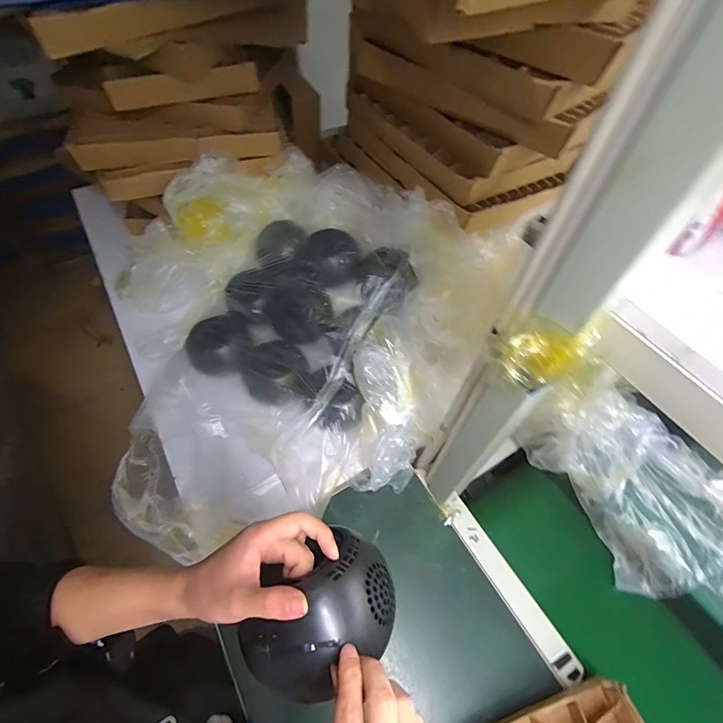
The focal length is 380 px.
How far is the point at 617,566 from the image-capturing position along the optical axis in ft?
2.09

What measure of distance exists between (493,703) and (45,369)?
211.1 centimetres

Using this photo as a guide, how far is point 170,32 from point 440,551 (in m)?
1.10

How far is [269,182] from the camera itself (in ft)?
3.04

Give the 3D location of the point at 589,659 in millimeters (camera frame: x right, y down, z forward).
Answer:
(386, 504, 642)

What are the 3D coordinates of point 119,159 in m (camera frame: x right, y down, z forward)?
(-0.564, -0.472, 0.885)

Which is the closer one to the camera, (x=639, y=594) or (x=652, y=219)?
(x=652, y=219)

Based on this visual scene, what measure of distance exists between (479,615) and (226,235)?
0.86 m

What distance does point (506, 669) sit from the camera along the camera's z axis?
0.56m

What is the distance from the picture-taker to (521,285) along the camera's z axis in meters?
0.32

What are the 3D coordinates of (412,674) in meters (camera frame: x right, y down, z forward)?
(0.076, 0.466, 0.564)

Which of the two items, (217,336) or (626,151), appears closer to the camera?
(626,151)

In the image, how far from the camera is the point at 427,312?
0.77 m

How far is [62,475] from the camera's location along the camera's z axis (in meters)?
1.73

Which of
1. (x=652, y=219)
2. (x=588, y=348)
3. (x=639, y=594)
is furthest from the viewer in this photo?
(x=639, y=594)

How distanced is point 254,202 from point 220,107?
0.761ft

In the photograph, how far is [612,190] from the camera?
224mm

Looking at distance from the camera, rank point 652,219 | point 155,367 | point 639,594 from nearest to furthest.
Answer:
point 652,219 → point 639,594 → point 155,367

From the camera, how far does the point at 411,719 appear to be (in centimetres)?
23.4

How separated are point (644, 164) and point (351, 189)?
74.5cm

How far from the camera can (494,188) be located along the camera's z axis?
0.76m

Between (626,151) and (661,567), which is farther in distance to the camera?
(661,567)

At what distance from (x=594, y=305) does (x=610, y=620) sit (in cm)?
65.6
